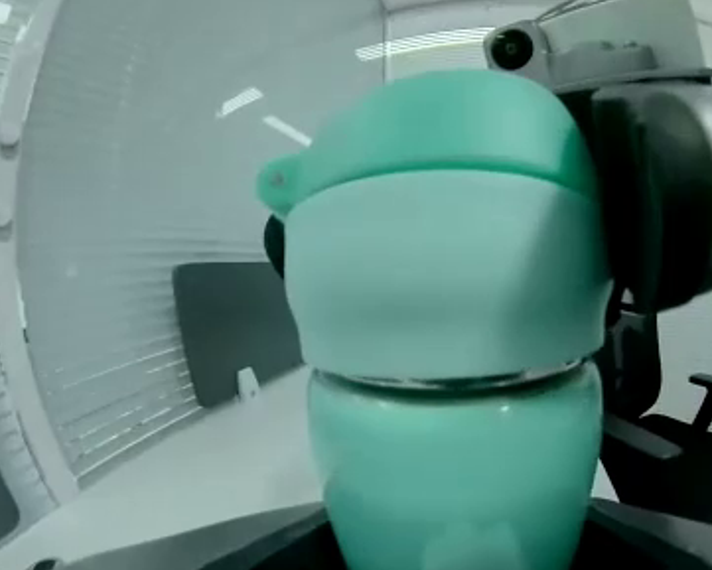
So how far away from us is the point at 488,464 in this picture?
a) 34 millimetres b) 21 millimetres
a
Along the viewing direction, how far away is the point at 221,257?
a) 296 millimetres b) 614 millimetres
b
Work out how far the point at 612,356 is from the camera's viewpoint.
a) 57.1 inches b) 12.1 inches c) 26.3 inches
c
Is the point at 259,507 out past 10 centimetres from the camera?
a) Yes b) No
a
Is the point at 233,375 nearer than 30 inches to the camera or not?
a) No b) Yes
b
